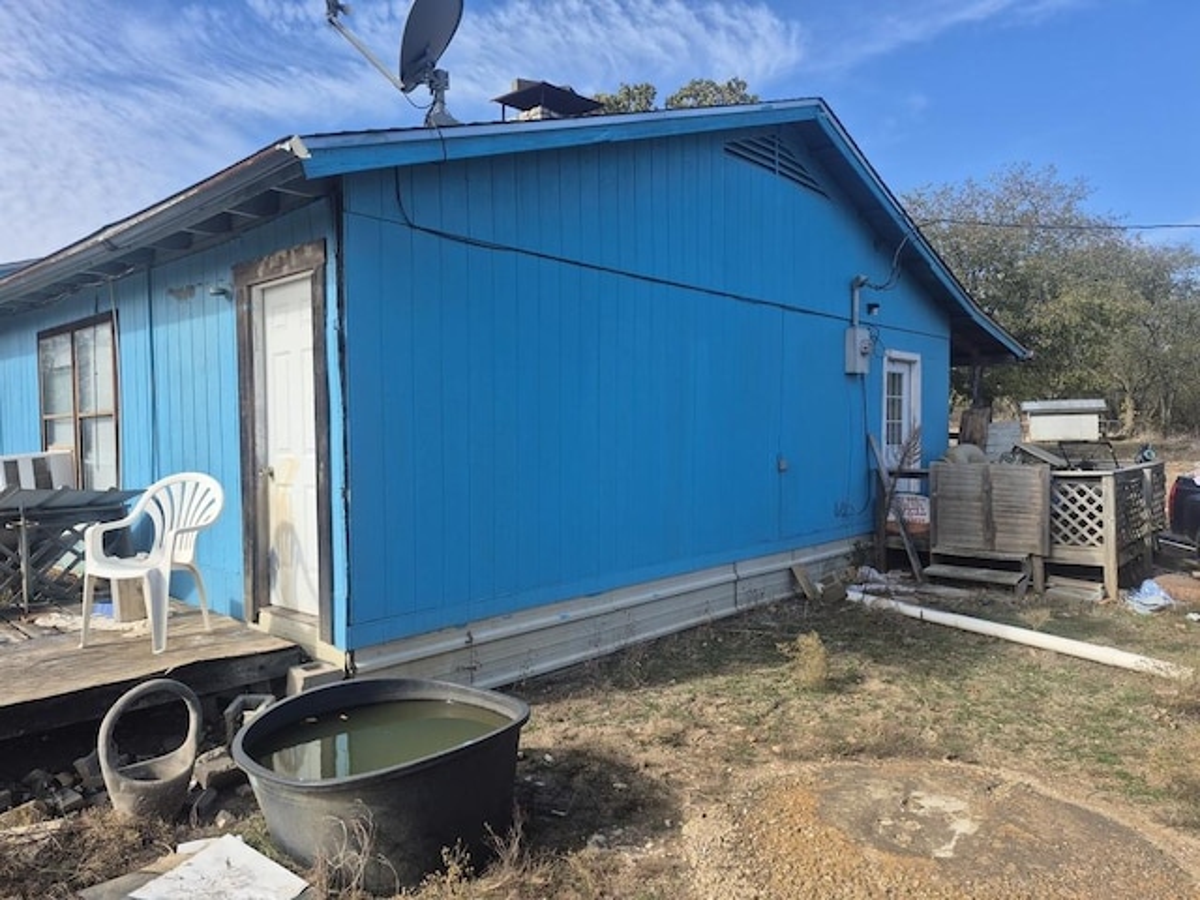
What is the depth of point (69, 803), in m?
3.346
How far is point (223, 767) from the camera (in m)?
3.479
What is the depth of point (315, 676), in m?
4.191
